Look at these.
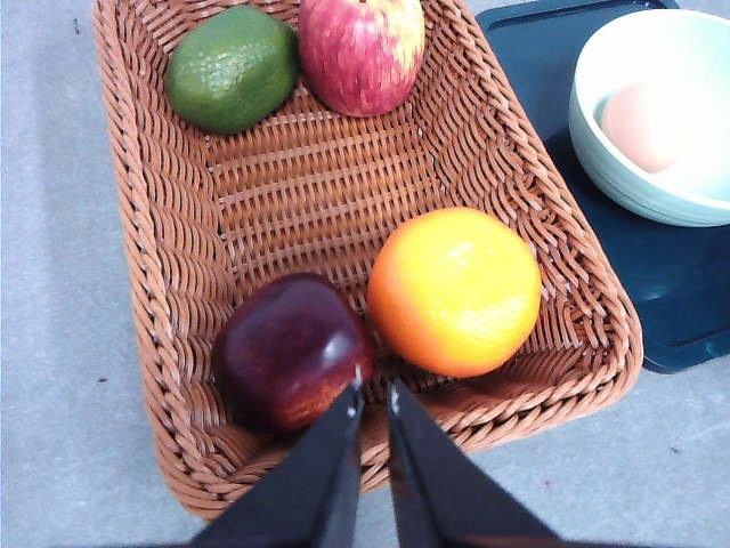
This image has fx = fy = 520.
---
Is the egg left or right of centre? right
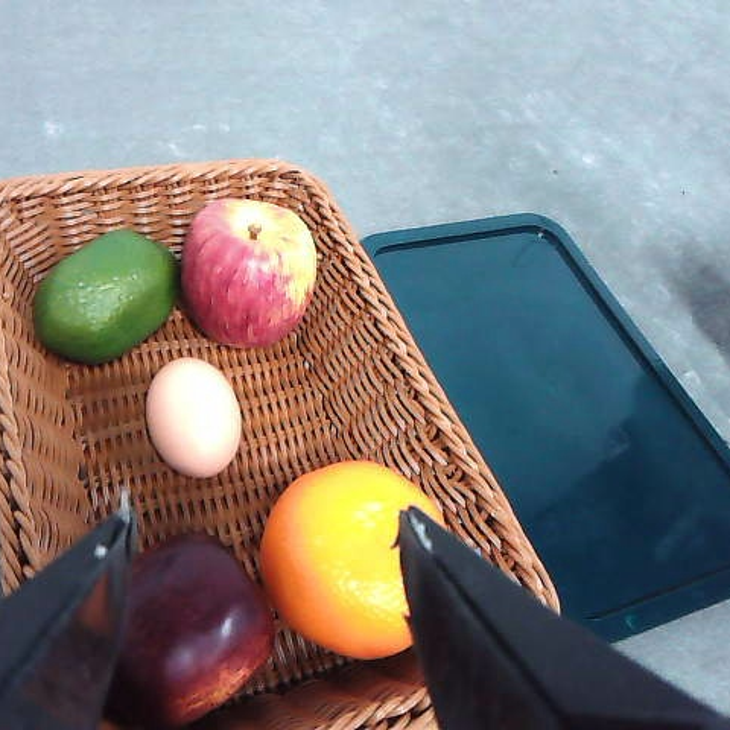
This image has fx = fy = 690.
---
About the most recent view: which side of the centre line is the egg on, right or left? left
